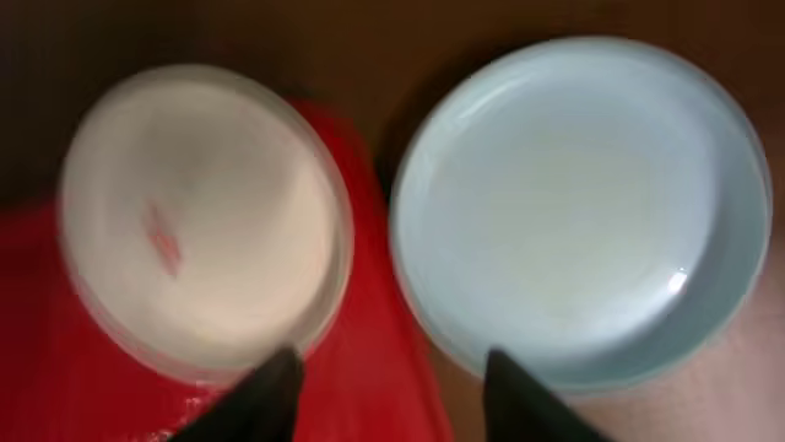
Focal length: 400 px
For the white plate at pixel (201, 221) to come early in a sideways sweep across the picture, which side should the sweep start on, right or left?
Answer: left
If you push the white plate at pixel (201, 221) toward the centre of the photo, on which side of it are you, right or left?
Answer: left
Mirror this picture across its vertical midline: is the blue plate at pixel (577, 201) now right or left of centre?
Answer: left
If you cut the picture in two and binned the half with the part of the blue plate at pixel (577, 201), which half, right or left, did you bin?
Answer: right
